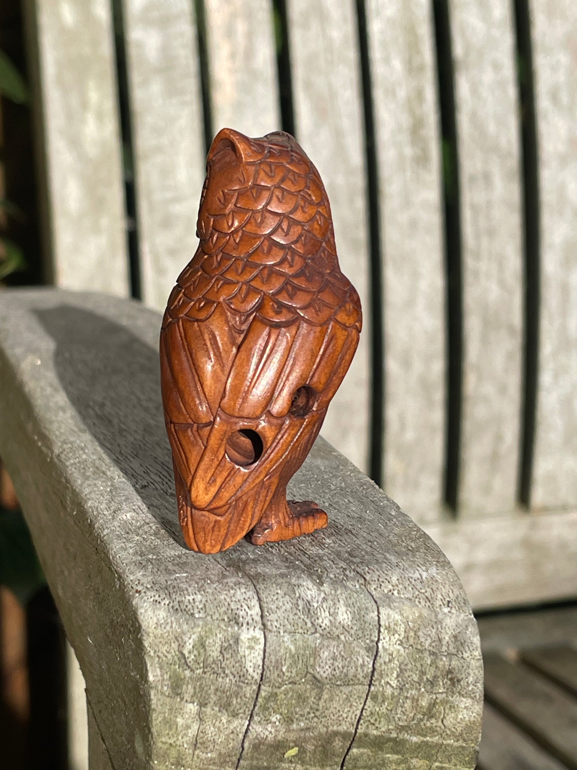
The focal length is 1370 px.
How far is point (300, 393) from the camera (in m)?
0.194
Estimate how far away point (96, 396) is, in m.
0.257
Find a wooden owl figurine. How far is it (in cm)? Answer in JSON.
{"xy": [255, 344], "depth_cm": 18.7}
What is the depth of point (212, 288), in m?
0.190
